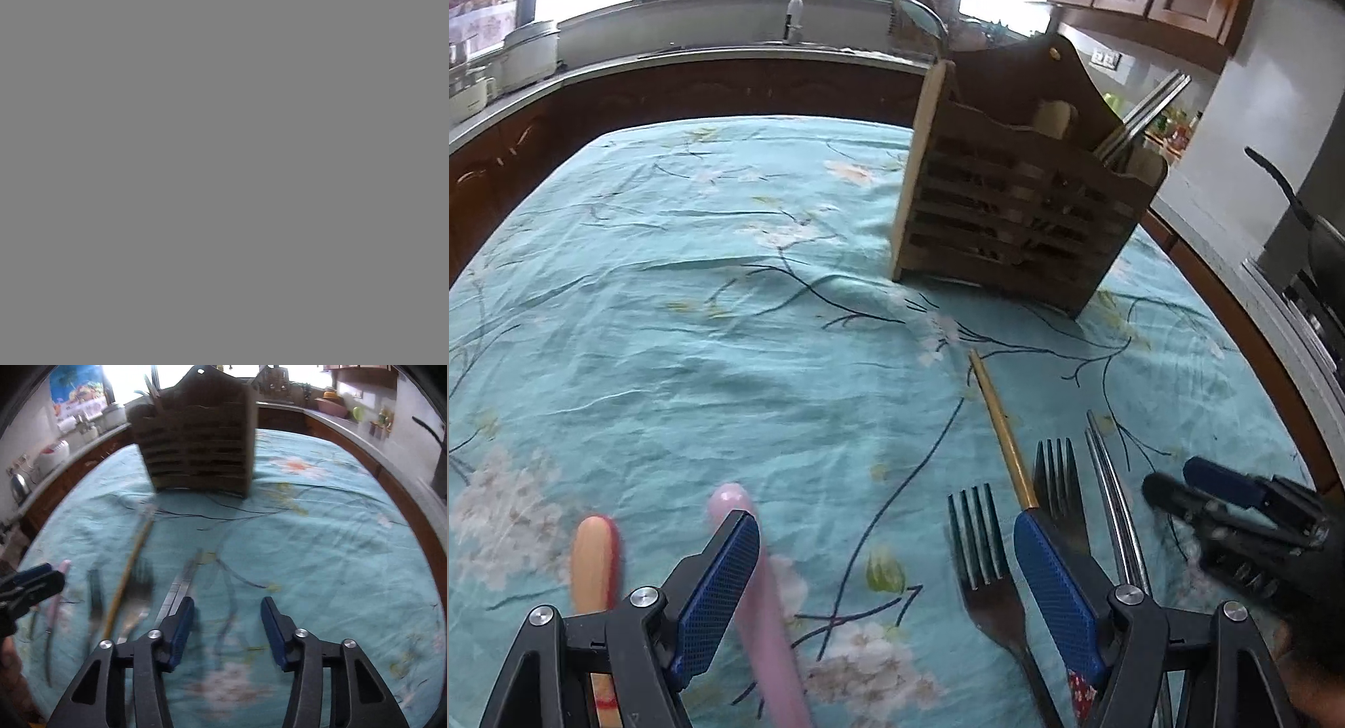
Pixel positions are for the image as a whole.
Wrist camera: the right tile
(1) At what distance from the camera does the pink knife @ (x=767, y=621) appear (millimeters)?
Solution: The distance from the camera to the pink knife @ (x=767, y=621) is 108 millimeters.
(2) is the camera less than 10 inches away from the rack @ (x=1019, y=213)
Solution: Yes.
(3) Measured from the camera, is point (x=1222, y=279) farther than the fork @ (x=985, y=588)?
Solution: Yes.
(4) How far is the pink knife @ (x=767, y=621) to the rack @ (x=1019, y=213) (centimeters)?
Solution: distance from the pink knife @ (x=767, y=621) to the rack @ (x=1019, y=213) is roughly 23.7 centimeters
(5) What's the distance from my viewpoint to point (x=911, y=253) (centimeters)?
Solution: The distance from the camera to point (x=911, y=253) is 24.1 centimeters.
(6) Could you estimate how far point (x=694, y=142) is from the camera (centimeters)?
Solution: Relative to the camera, point (x=694, y=142) sits at a depth of 36.2 centimeters.
